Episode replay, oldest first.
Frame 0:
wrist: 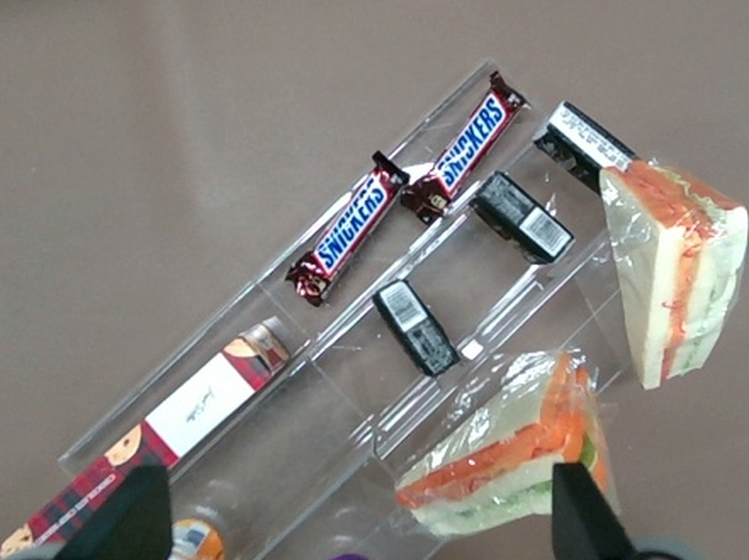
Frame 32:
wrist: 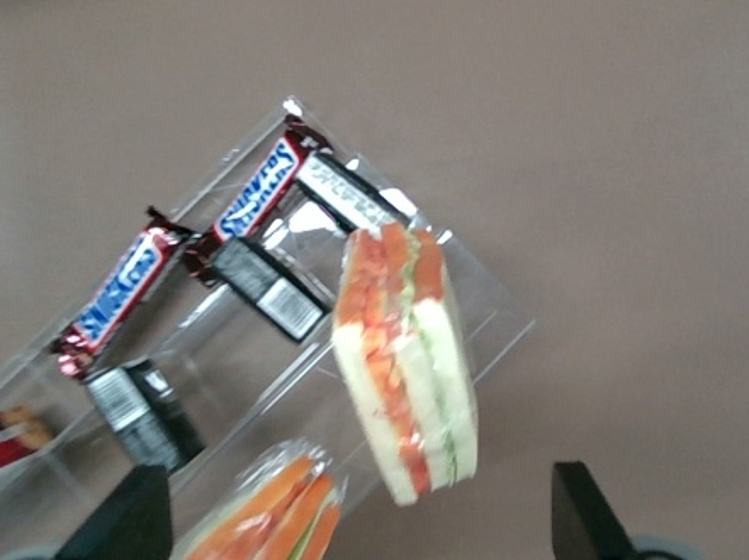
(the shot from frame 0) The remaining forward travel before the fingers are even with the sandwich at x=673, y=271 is 211 mm.
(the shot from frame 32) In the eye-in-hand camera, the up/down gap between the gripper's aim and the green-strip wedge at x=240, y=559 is 101 mm down.
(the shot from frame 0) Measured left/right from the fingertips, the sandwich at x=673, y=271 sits 155 mm to the right.
